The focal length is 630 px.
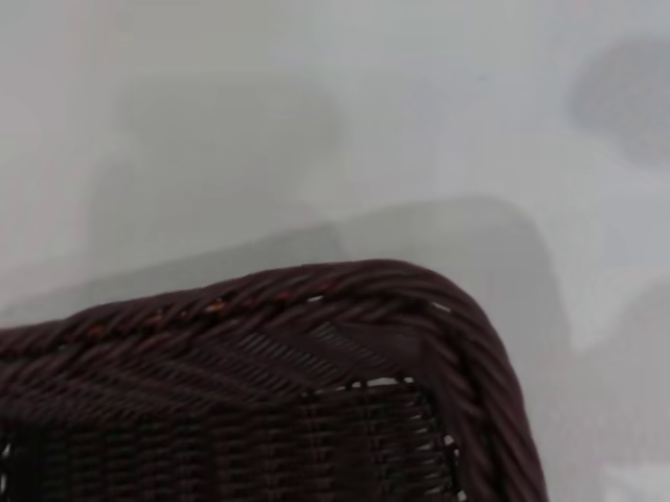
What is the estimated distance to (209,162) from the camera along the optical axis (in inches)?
11.96

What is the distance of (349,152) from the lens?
0.29 m

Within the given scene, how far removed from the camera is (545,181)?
28.3 cm

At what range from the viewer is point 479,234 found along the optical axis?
0.28 metres

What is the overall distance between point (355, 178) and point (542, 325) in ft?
0.34

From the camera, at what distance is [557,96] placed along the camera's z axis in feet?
0.95

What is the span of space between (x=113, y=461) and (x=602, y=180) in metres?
0.24

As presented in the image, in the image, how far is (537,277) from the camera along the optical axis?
0.906ft

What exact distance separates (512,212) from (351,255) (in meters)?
0.07

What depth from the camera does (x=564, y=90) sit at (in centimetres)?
28.9

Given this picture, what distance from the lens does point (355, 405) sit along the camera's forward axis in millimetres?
265

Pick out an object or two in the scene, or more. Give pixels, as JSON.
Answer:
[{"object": "basket", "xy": [345, 298]}]

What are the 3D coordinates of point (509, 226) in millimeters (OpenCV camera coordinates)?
(74, -12, 280)

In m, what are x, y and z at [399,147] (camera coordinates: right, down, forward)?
(0.026, -0.048, 0.291)
